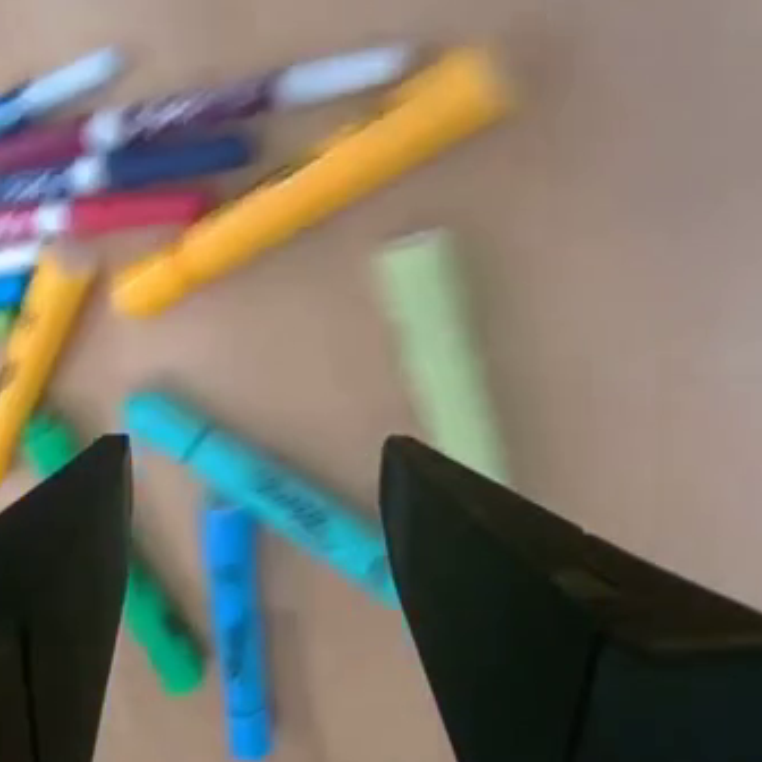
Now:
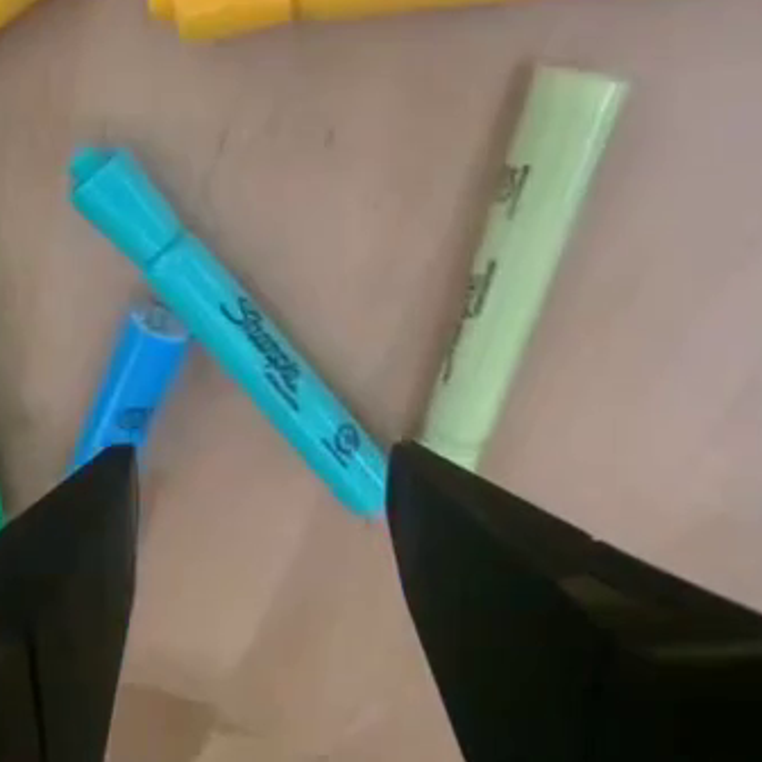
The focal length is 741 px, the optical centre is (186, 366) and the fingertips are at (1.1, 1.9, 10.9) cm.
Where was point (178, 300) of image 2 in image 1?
[213, 482]
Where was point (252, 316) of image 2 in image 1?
[273, 482]
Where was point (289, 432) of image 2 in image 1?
[336, 566]
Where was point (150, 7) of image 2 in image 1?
[119, 311]
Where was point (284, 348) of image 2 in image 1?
[308, 499]
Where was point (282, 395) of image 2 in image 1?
[311, 540]
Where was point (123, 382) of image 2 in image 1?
[207, 549]
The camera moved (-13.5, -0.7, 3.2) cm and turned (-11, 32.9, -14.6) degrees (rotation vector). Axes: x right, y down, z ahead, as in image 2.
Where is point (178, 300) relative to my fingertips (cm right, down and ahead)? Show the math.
Match in image 1: (213, 482)
Lens distortion: small
With the camera's turn undone = (213, 482) rotated by (11, -32.9, 14.6) degrees = (-267, 285)
Parallax in x = -267 − 178 = -445 px
Pixels from centre = -267 − 186 = -453 px
Depth = (focal length × move right − pixels from centre × move ahead) ÷ parallax = (741 × (-13.5) − (-453) × 3.2) ÷ (-445) = (-10003.5 − (-1449.6)) ÷ (-445) = -8553.9 ÷ (-445) = 19.2 cm
Right of the camera = (x − centre x) × depth ÷ focal length = (178 − 186) × 19.2 ÷ 741 = -0.2 cm
Down from the camera = (y − centre y) × depth ÷ focal length = (300 − 366) × 19.2 ÷ 741 = -1.7 cm
Offset = (right, down, depth) − fingertips = (-0.2, -1.7, 19.2) − (1.1, 1.9, 10.9) = (-1.3, -3.6, 8.3) cm
Between the fingers? no
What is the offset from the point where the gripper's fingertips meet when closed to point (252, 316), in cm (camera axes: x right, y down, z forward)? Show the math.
Match in image 1: (273, 482)
Lens distortion: small
With the camera's turn undone = (273, 482) rotated by (11, -32.9, 14.6) degrees = (-191, 302)
Parallax in x = -191 − 252 = -443 px
Pixels from centre = -191 − 186 = -377 px
Depth = (focal length × move right − pixels from centre × move ahead) ÷ parallax = (741 × (-13.5) − (-377) × 3.2) ÷ (-443) = (-10003.5 − (-1206.4)) ÷ (-443) = -8797.1 ÷ (-443) = 19.9 cm
Right of the camera = (x − centre x) × depth ÷ focal length = (252 − 186) × 19.9 ÷ 741 = 1.8 cm
Down from the camera = (y − centre y) × depth ÷ focal length = (316 − 366) × 19.9 ÷ 741 = -1.3 cm
Offset = (right, down, depth) − fingertips = (1.8, -1.3, 19.9) − (1.1, 1.9, 10.9) = (0.7, -3.2, 9.0) cm
Between the fingers? no
